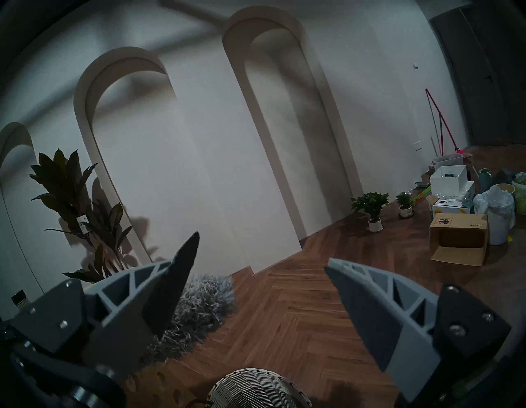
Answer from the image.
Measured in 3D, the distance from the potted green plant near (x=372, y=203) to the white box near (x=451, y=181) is 61.8 cm.
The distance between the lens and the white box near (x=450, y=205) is 113.0 cm.
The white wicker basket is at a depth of 58.1 cm.
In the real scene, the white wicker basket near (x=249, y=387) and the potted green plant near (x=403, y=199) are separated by 173.1 cm, point to point.
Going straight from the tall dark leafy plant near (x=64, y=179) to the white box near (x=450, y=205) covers 256.7 cm.
